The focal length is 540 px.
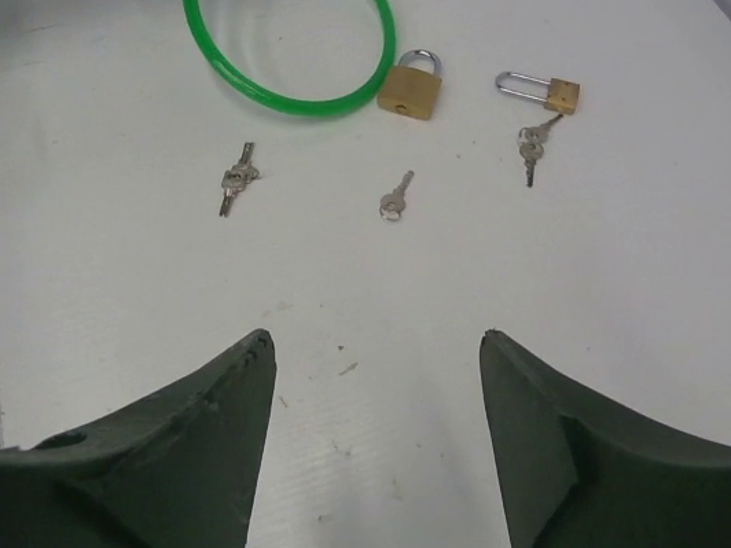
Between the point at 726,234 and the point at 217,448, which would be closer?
the point at 217,448

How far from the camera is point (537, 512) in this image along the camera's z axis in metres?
0.095

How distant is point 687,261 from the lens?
408 millimetres

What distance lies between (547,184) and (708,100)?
0.608ft

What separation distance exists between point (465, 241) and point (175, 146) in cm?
25.4

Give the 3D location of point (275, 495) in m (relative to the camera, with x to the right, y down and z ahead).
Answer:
(-0.058, 0.142, 0.343)

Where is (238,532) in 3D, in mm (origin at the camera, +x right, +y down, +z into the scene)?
(-27, 54, 112)

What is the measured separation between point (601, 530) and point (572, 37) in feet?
1.755

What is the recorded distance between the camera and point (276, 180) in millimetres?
440

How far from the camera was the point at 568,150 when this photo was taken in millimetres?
451

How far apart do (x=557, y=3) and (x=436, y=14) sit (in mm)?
123

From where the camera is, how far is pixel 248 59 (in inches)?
19.42

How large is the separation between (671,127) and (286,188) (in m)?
0.340

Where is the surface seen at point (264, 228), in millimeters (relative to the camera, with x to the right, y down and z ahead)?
(-79, -35, 422)

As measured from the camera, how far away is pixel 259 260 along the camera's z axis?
411mm

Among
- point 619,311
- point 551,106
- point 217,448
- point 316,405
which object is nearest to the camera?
point 217,448

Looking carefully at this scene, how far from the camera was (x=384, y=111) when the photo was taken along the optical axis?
468 mm

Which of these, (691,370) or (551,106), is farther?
(551,106)

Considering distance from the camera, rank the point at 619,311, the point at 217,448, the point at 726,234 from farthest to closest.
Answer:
the point at 726,234 → the point at 619,311 → the point at 217,448

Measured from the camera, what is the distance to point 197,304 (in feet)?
1.300

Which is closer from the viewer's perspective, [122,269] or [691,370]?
[691,370]

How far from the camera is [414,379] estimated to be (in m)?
0.372

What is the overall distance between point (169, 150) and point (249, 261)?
0.128 meters
